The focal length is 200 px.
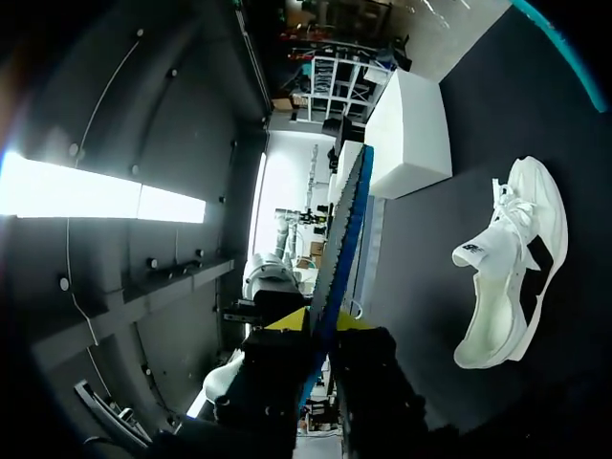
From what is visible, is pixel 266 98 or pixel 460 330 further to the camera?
pixel 266 98

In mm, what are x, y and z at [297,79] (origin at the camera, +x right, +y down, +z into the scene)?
(-398, -2767, 2779)

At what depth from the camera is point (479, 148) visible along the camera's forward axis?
28.5 centimetres

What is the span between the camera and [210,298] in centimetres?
422.7

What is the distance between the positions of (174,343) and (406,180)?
166.70 inches

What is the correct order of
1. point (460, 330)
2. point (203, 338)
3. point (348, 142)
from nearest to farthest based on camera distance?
point (460, 330) → point (348, 142) → point (203, 338)

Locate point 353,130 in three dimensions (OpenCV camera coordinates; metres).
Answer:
(0.612, -1.939, 3.331)

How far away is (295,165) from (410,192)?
4399 millimetres

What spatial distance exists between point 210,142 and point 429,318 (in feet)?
14.293

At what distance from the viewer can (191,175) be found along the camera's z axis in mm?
3012

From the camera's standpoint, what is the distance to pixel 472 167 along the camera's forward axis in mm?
312

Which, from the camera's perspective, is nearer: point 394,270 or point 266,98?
point 394,270

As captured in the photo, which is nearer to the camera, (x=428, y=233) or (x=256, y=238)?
(x=428, y=233)

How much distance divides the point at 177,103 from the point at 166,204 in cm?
189.6

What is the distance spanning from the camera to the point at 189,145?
2.688 m

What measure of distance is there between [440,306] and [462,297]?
0.262 ft

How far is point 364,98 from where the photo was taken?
3.445 meters

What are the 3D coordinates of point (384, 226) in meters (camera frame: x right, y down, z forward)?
(0.280, -0.039, 0.839)

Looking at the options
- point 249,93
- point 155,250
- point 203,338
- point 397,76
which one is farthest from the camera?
point 203,338

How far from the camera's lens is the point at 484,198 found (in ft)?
0.929

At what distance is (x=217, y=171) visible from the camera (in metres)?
3.904

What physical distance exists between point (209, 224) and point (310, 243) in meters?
2.335

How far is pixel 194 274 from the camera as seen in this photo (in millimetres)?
2921
